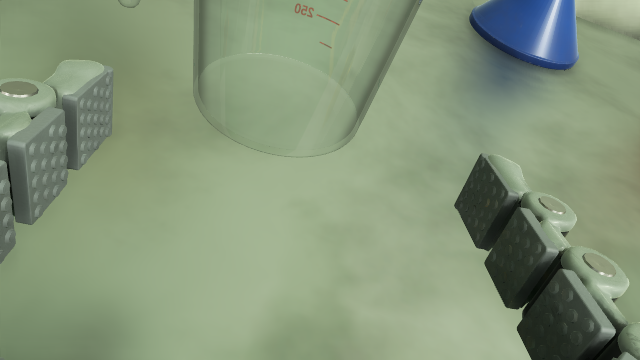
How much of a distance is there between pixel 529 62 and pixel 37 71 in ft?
1.295

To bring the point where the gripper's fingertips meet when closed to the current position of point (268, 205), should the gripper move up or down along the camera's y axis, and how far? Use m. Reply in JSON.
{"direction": "down", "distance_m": 0.024}

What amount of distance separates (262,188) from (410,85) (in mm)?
166

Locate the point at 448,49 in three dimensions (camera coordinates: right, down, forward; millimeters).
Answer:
(113, -114, 404)

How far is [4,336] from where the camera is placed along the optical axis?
0.148 meters

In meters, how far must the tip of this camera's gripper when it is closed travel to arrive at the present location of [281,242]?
0.069

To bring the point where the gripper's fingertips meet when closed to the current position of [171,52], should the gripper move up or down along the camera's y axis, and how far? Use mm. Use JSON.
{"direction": "up", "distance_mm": 67}

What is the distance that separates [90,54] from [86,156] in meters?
0.167

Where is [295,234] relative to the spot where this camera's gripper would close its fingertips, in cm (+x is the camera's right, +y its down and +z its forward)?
(-0.5, 3.7, 6.1)

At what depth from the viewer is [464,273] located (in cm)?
22.0

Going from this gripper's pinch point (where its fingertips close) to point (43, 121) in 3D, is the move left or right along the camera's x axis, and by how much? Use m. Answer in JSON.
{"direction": "left", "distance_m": 0.055}

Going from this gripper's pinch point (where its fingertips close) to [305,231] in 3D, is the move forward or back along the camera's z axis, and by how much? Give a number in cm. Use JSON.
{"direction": "forward", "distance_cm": 6.4}

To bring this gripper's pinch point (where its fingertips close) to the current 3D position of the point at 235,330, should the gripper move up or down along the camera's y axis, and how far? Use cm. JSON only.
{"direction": "down", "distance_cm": 6.8}

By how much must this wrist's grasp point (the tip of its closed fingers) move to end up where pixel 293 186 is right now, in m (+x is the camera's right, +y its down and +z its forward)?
(-0.007, 0.016, 0.083)

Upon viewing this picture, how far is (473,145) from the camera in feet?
0.995

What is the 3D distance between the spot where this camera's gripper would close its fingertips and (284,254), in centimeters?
6.8

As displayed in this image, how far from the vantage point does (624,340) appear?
0.092 metres

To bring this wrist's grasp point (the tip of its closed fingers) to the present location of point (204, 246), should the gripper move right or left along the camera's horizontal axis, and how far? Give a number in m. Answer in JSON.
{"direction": "left", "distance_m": 0.042}

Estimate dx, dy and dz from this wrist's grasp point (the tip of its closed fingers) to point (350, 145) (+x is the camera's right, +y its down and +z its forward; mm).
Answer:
(24, -8, 119)

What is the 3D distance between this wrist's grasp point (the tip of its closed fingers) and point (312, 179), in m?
0.091
